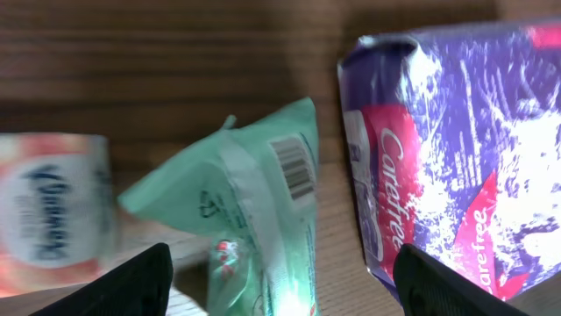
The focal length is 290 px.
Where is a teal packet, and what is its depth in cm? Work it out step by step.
Location: (230, 191)
Endpoints: (126, 209), (316, 207)
Size in pixels = sqrt((316 - 126)^2 + (209 - 207)^2) = 190 px
Real size ≈ 6.8 cm
Depth = focal length * real size / size in pixels = 290 * 6.8 / 190 = 10.4 cm
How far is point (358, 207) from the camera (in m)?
0.16
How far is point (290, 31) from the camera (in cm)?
14.0
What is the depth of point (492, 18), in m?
0.18
